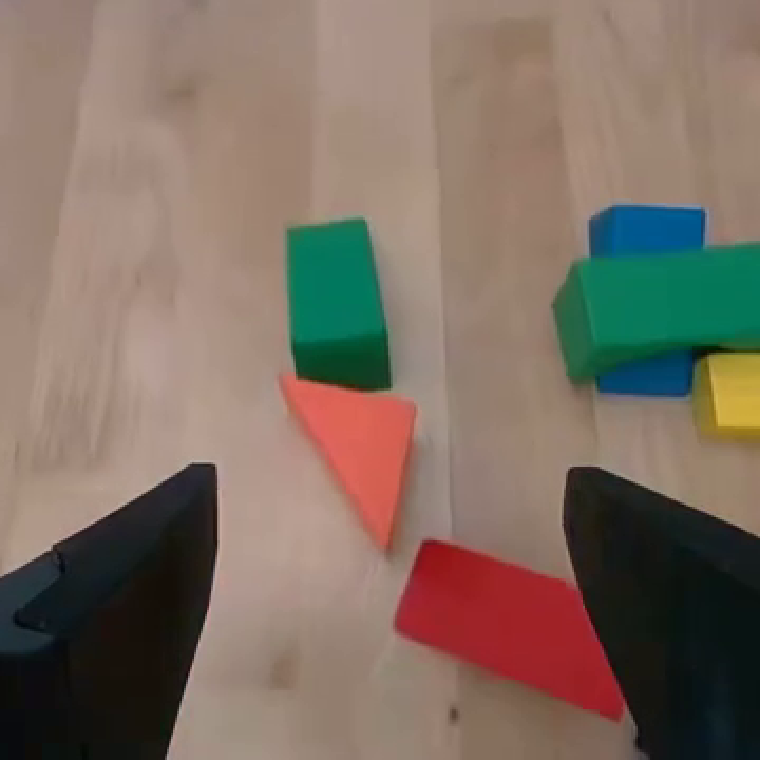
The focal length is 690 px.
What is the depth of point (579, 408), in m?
0.221
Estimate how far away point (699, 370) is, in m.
0.212
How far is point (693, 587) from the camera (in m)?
0.076
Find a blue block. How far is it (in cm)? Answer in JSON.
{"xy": [632, 231], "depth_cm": 21.5}
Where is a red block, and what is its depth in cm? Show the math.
Pixel: (486, 611)
Edges: (503, 673), (542, 578)
Size in pixels = sqrt((542 - 503)^2 + (673 - 578)^2) = 103 px
Physical size: about 2.8 cm
Depth = focal length * physical size / size in pixels = 690 * 2.8 / 103 = 18.8 cm
